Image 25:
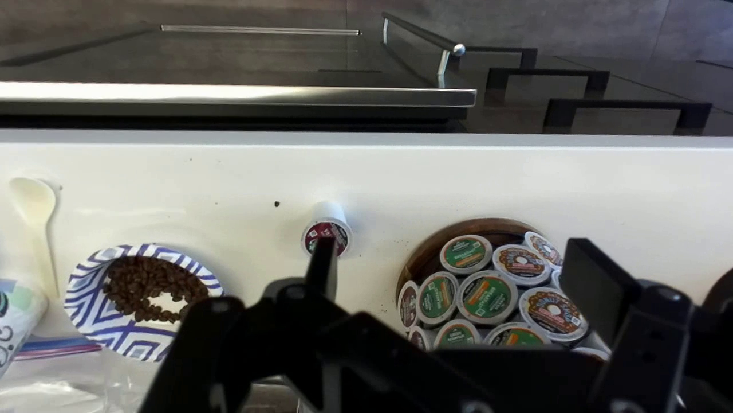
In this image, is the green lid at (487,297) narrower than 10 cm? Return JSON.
{"value": true}

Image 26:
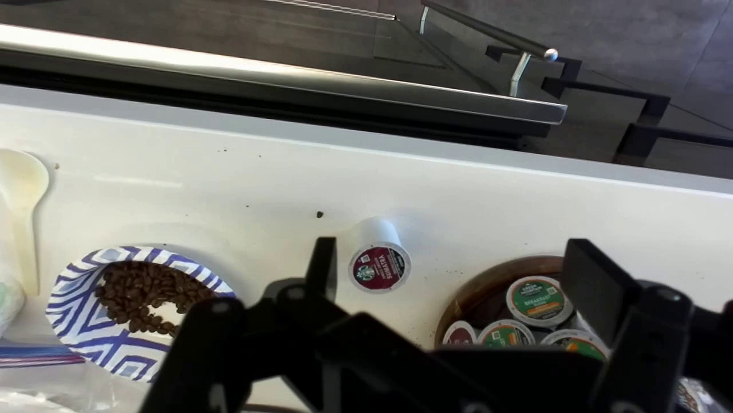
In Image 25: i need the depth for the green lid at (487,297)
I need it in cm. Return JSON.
{"value_cm": 34.6}

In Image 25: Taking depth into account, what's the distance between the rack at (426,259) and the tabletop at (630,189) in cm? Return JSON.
{"value_cm": 22.7}

